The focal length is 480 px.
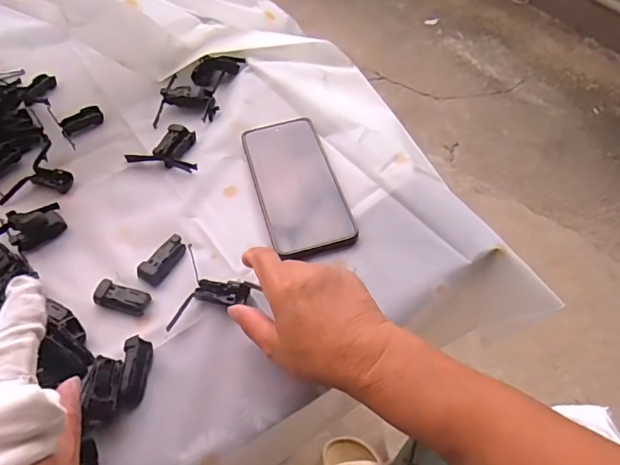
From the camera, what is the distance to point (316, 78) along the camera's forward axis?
22.69 inches

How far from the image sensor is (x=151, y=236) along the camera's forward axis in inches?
17.45

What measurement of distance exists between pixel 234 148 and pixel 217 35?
20.7cm

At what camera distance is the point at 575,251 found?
41.77 inches

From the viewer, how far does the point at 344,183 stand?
474 millimetres

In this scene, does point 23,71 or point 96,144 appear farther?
point 23,71

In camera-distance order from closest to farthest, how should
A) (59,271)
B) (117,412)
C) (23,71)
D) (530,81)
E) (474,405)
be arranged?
1. (474,405)
2. (117,412)
3. (59,271)
4. (23,71)
5. (530,81)

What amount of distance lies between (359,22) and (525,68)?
0.561 meters

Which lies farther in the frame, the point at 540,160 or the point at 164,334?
the point at 540,160

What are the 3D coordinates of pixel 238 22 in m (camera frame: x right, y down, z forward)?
(-0.093, -0.271, 0.620)

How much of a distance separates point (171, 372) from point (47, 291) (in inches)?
5.65

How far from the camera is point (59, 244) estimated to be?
447 mm

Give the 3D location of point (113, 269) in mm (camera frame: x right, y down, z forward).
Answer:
(-177, 33, 429)

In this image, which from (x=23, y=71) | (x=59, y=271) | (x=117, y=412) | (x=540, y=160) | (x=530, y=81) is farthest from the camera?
(x=530, y=81)

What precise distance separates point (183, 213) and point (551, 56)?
138.5 centimetres

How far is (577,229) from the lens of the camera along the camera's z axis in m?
1.106

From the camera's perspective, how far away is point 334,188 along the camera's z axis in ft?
1.532

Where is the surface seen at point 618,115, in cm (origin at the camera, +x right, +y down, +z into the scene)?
(82.8, -31.3, 133.4)

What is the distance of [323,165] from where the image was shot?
19.13 inches

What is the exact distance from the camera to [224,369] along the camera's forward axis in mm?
375

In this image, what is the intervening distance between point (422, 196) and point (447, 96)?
1.080 metres

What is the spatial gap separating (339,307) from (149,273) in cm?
18.0

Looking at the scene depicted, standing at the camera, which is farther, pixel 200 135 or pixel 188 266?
pixel 200 135
